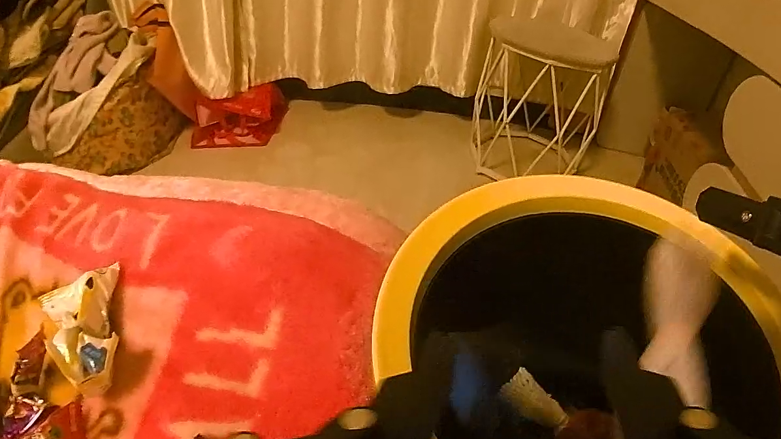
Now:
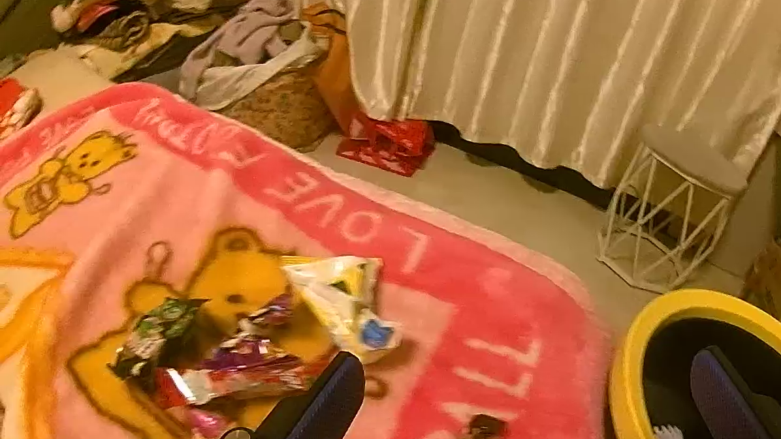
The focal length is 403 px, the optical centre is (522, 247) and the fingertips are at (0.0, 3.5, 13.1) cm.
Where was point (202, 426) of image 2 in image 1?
out of view
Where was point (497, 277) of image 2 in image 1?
[235, 238]
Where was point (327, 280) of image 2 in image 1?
[69, 309]
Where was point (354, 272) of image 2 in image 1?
[82, 291]
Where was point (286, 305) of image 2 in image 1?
[29, 354]
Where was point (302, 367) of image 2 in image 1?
[50, 418]
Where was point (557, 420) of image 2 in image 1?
[304, 417]
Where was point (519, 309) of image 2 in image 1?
[257, 273]
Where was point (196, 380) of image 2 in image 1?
out of view
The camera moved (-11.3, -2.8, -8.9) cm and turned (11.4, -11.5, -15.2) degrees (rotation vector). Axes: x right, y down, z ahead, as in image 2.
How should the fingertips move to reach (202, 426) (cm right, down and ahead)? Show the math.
Match in image 1: out of view, so can't triangulate
Depth ≈ 13.9 cm
Right of the camera ≈ -16.1 cm
Down from the camera ≈ 9.0 cm
Offset = (right, down, depth) − fingertips = (-16.1, 9.0, 13.9) − (0.0, 3.5, 13.1) = (-16.1, 5.5, 0.8) cm
Between the fingers? no
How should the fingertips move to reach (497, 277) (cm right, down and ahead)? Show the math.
Match in image 1: (235, 238)
Lens distortion: too large to triangulate
Depth ≈ 32.6 cm
Right of the camera = (x − centre x) × depth / focal length = (497 − 522) × 32.6 / 403 = -2.0 cm
Down from the camera = (y − centre y) × depth / focal length = (277 − 247) × 32.6 / 403 = 2.4 cm
Offset = (right, down, depth) − fingertips = (-2.0, 2.4, 32.6) − (0.0, 3.5, 13.1) = (-2.0, -1.1, 19.5) cm
Between the fingers? no
